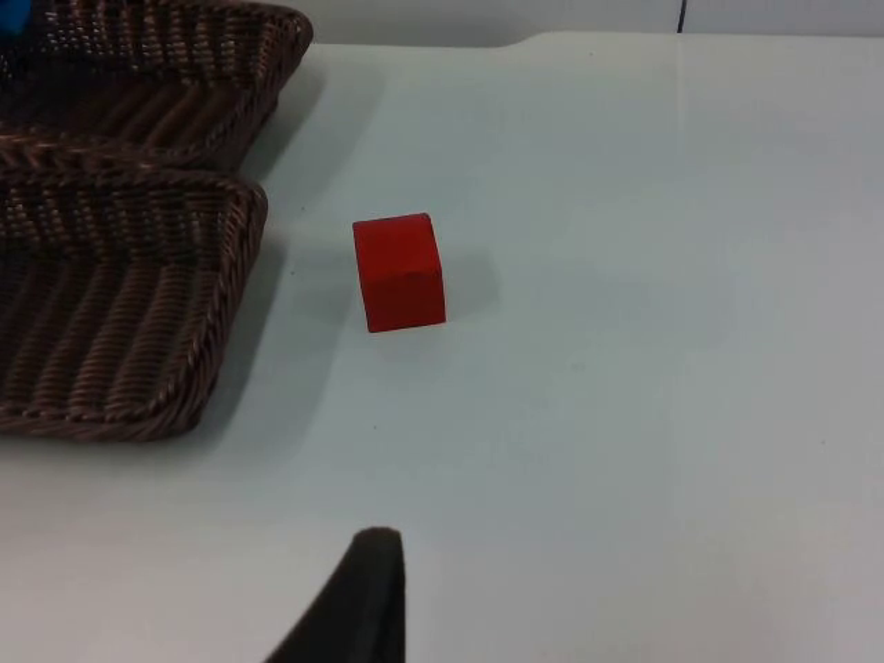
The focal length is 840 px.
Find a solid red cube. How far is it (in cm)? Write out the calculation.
Location: (398, 271)
Edges: (392, 216), (407, 327)
Size in the image = √((407 - 392)² + (327 - 216)²) = 112 px
True size ≈ 6.7 cm
Distance from the camera = focal length · true size / size in the image = 840 · 6.7 / 112 = 50.2 cm
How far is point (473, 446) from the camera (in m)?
0.46
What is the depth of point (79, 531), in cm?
44.0
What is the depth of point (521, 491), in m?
0.44
